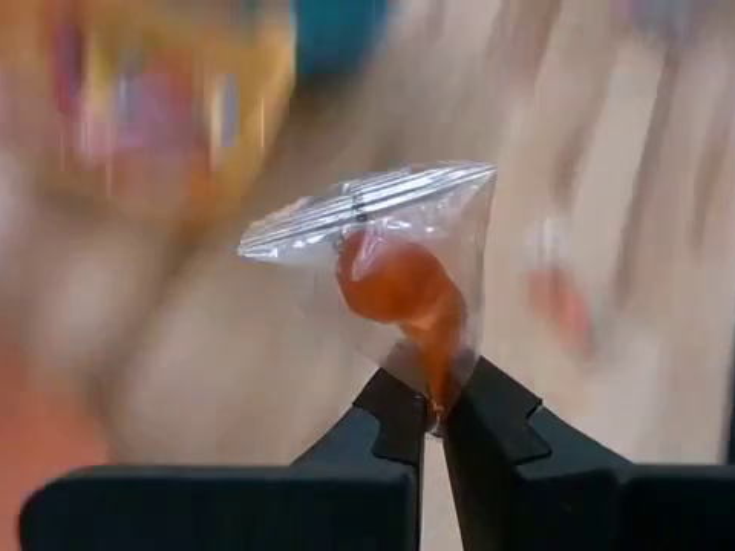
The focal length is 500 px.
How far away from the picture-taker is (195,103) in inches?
10.39

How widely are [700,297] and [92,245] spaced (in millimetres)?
363

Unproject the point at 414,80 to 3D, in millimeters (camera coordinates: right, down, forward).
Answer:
(30, -125, 317)

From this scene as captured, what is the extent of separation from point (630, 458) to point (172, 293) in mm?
265

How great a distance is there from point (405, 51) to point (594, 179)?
15.2 cm

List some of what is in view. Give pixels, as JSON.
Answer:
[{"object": "orange candy", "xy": [395, 283]}]

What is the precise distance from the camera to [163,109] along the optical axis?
0.257 m

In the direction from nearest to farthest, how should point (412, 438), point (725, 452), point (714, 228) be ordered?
1. point (412, 438)
2. point (725, 452)
3. point (714, 228)

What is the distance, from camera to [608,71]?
357mm

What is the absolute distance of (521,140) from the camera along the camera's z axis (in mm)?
321

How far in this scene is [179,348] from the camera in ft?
0.802

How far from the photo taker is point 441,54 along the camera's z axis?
32.8cm

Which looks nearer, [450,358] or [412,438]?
[412,438]

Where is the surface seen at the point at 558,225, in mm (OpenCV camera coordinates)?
(121, -31, 308)

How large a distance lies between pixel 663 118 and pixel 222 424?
362 mm

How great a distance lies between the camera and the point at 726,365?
305 mm

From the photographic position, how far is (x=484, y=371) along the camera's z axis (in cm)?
8.8

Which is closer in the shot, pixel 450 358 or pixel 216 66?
pixel 450 358
